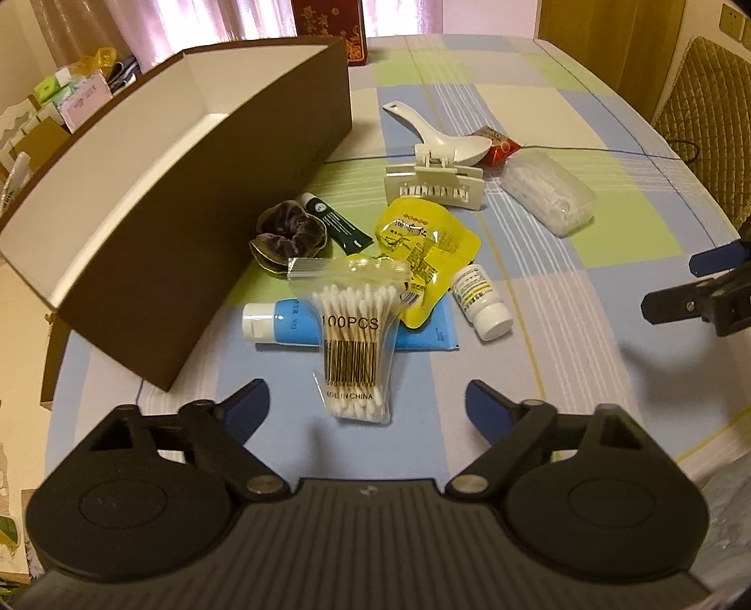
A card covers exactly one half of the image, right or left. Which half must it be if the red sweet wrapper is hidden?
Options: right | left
right
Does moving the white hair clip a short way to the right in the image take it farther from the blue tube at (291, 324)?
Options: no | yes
yes
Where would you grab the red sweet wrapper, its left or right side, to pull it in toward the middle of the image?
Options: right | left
left
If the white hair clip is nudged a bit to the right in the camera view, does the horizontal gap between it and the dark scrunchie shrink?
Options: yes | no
no
